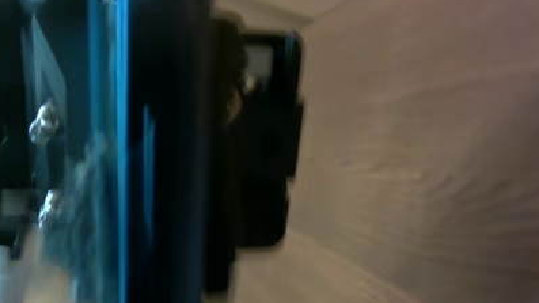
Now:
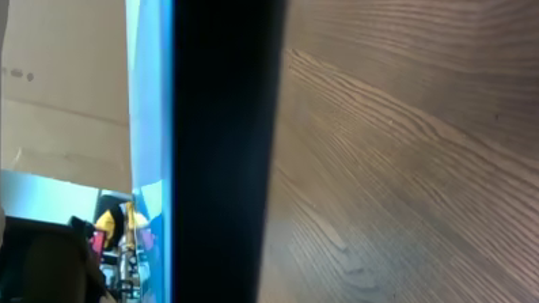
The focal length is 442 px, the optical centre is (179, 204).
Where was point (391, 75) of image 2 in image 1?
[361, 250]
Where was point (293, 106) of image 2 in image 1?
[276, 271]
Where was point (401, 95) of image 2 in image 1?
[372, 269]
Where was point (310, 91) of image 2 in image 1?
[290, 258]
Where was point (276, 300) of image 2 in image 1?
out of view
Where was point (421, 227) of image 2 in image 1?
out of view
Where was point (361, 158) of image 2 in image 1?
out of view
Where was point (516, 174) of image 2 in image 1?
out of view
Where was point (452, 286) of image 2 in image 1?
out of view
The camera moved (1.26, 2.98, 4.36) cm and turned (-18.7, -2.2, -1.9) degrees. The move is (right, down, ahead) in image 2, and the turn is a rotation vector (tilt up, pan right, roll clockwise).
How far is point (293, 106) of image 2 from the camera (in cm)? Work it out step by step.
Match in image 1: (276, 271)
Lens distortion: small
Corrected for the turn = (276, 271) rotated by (18.7, 2.2, 1.9) degrees = (295, 129)
Shift in y = 129 - 106 = 23 px
Pixels from centre = 129 - 204 = -75 px
Depth = (focal length * move down - pixels from centre * move ahead) / shift = (442 * 2.98 - (-75) * 4.36) / 23 = (1317.16 - (-327)) / 23 = 1644.16 / 23 = 71.5 cm
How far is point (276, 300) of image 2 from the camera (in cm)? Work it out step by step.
Match in image 1: out of view, so can't triangulate
Depth ≈ 64.9 cm
